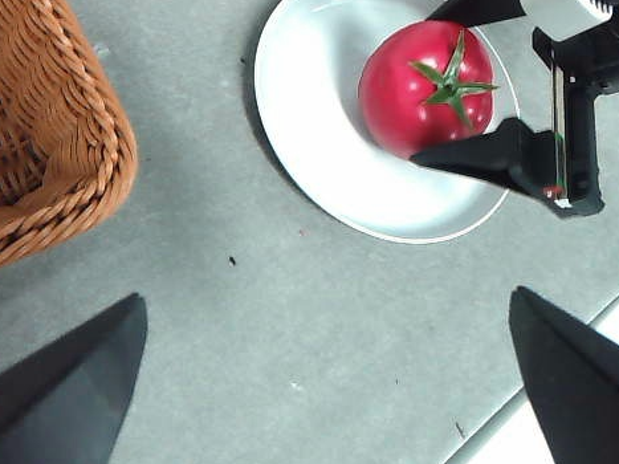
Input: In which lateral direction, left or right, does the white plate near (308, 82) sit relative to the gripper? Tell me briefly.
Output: It's left for the white plate near (308, 82).
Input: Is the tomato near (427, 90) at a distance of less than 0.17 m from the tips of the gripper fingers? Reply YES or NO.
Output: NO
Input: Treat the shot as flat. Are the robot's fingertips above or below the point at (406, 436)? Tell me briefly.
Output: In the shot, the robot's fingertips are above the point at (406, 436).
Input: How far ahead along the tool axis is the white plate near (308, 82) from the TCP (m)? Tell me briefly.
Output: 0.266 m from the fingertips.
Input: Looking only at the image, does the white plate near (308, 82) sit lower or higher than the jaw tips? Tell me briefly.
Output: In the image, the white plate near (308, 82) appears higher than the jaw tips.
